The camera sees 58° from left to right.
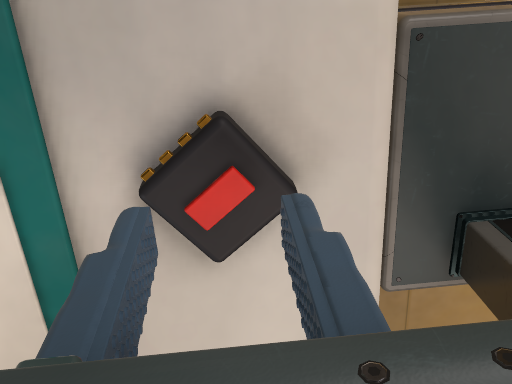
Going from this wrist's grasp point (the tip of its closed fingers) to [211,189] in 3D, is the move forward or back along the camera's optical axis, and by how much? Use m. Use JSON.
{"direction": "forward", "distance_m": 0.023}

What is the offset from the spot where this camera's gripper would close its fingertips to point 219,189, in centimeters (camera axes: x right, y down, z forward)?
(-0.1, -1.3, 2.3)

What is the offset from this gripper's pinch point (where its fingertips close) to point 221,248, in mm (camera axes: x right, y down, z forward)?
(-2, 13, 38)

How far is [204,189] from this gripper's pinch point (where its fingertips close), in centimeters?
3.0

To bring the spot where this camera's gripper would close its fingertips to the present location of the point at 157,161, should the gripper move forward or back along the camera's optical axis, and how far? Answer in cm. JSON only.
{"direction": "forward", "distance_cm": 3.6}

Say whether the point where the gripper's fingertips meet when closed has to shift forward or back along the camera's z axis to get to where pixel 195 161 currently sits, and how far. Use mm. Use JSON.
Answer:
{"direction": "forward", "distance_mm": 21}

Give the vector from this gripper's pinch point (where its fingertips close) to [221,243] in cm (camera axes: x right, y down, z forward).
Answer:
(-0.2, 1.1, 3.7)

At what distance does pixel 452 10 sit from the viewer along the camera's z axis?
0.697 meters

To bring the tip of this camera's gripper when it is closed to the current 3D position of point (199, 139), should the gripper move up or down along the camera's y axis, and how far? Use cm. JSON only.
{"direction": "up", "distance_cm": 3.2}

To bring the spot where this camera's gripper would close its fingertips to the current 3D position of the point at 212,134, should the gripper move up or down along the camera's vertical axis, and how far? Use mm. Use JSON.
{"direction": "up", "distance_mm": 34}

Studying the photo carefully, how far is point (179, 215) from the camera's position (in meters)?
0.193

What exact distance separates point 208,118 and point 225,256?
0.062 metres

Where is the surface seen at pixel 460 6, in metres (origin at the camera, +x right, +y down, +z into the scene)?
(0.333, -0.302, 0.747)

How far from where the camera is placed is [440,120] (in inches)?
28.77

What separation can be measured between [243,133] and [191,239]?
51 millimetres

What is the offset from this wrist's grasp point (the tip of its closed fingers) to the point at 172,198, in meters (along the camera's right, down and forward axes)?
(-0.021, -0.009, 0.027)

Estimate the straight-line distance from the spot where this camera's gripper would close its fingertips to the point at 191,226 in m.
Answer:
0.036

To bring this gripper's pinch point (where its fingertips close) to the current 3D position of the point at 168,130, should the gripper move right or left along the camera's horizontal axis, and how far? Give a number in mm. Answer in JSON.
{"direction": "left", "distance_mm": 24}

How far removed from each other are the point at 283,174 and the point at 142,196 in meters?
0.060

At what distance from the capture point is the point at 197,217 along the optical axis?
191 mm
